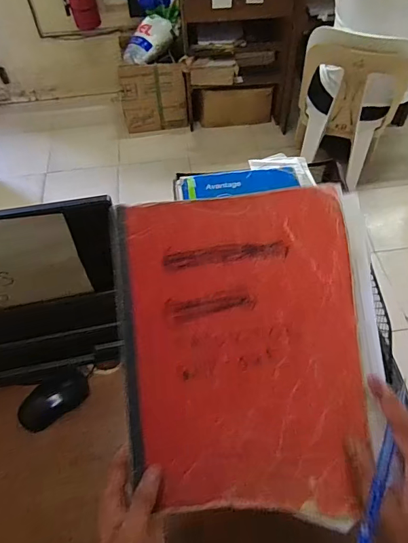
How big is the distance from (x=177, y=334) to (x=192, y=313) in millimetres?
25

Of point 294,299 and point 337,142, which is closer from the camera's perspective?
point 294,299

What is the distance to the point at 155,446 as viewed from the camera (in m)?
0.407

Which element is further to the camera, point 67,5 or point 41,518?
point 67,5

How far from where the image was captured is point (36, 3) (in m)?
2.213

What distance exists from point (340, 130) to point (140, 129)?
4.042ft

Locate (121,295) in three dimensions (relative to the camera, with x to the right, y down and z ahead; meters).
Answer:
(-0.081, 0.023, 0.400)

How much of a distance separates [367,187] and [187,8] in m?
1.343

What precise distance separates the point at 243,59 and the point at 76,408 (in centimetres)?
195.0

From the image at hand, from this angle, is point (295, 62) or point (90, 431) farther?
point (295, 62)

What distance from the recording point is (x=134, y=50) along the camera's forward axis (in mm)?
2183

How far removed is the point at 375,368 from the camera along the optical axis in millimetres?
348

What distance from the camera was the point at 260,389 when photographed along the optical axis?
40.0cm

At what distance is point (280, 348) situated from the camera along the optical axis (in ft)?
1.298

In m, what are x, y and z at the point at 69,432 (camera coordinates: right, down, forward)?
(-0.232, 0.277, 0.722)

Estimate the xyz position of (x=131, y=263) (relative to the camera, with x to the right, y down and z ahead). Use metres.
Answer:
(-0.071, -0.008, 0.400)

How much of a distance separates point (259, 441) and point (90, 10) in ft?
8.293

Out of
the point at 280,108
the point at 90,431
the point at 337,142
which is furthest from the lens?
the point at 280,108

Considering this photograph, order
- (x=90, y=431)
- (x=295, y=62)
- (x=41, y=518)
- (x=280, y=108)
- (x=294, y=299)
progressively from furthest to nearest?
(x=280, y=108) > (x=295, y=62) > (x=90, y=431) > (x=41, y=518) > (x=294, y=299)

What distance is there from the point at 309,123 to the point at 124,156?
43.94 inches

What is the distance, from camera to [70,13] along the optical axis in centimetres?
221.5

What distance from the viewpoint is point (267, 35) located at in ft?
6.547

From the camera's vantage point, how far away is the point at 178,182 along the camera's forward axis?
565 mm
